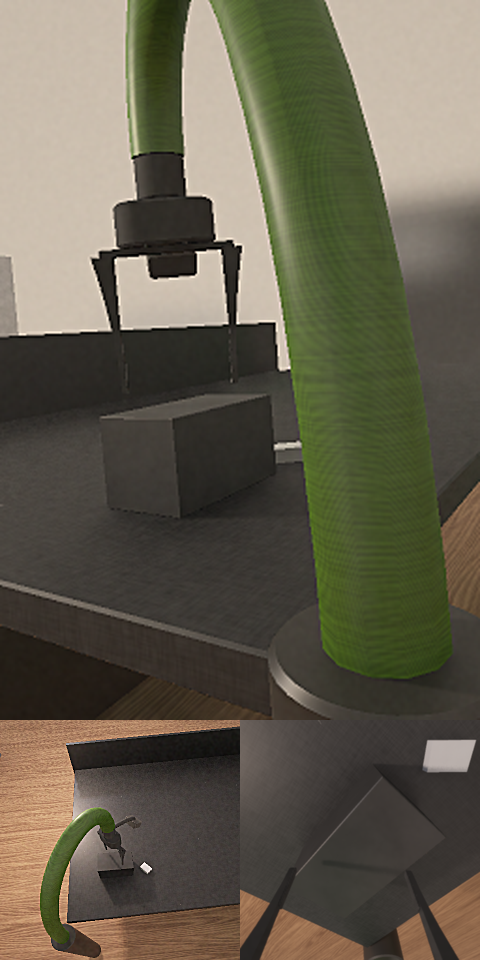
In your own frame, how far and which ways do you need to move to touch the block at (x=448, y=756)? Give it in mm.
Right 101 millimetres / up 83 millimetres / forward 84 millimetres
